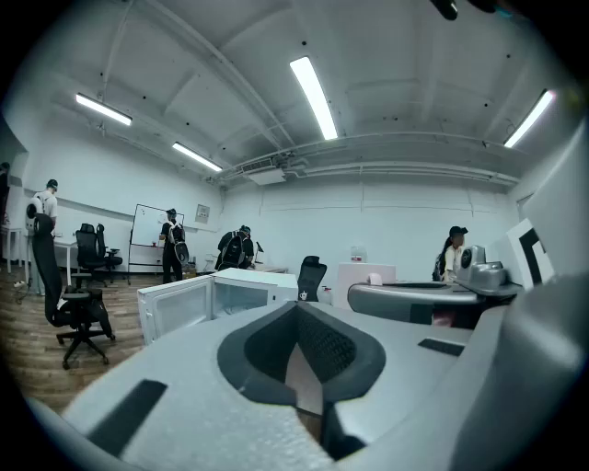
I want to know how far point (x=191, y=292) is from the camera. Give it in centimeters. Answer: 47.5 cm
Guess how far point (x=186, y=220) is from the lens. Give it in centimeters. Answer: 336.6 cm
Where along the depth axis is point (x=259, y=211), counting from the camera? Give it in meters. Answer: 3.746 m
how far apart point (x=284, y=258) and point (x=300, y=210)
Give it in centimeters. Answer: 120.9 cm
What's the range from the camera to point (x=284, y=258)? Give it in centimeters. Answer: 322.0 cm
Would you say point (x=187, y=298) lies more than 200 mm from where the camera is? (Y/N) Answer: Y
